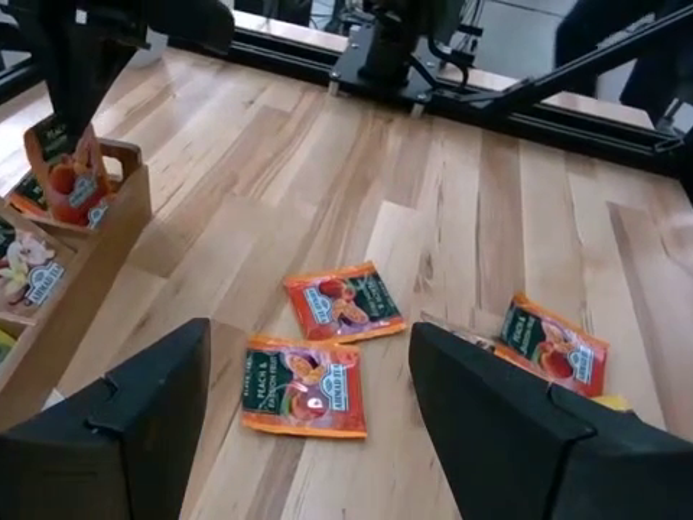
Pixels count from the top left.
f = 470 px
The breadth of the orange-red tea packet @ (x=301, y=383) is about 7.3 centimeters.
